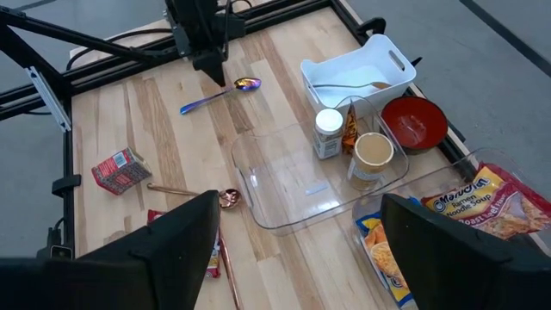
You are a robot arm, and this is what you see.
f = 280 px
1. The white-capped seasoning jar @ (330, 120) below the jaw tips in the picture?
No.
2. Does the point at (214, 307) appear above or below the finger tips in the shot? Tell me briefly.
In the shot, the point at (214, 307) is below the finger tips.
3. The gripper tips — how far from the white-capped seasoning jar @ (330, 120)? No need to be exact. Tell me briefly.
376 mm away.
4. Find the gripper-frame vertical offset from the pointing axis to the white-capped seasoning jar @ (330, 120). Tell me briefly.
It's 54 mm down.
